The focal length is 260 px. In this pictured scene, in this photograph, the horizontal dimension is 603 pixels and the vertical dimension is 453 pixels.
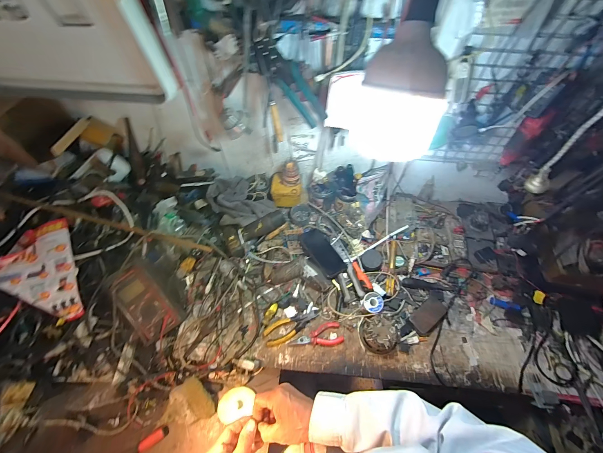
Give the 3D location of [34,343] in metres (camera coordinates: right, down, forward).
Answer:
(-0.648, 0.285, 0.628)

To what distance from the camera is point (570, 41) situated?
47.5 centimetres

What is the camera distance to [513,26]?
1.385ft

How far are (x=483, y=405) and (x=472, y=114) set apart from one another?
859 mm

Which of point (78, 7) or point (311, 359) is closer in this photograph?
point (78, 7)

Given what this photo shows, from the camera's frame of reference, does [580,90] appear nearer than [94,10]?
No

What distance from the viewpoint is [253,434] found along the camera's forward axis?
44.4 cm

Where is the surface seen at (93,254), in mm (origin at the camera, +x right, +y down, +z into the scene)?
(-562, 74, 697)

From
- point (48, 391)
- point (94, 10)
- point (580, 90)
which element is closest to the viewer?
point (94, 10)

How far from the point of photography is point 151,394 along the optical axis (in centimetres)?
64.5

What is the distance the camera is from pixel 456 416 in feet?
1.250

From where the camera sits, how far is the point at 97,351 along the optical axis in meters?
0.651

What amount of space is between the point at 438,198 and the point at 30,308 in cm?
122.5

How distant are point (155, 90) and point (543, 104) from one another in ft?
2.620

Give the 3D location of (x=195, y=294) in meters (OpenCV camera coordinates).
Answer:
(-0.312, 0.200, 0.758)

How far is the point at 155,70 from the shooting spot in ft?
1.587

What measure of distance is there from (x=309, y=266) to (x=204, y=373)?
0.389 m

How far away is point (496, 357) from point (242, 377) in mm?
655

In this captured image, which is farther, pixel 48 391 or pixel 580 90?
pixel 48 391

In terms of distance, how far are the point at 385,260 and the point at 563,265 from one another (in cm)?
45.1

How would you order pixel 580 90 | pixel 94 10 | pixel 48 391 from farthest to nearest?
1. pixel 48 391
2. pixel 580 90
3. pixel 94 10

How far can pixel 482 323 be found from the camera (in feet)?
2.345

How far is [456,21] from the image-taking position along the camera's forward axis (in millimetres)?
462
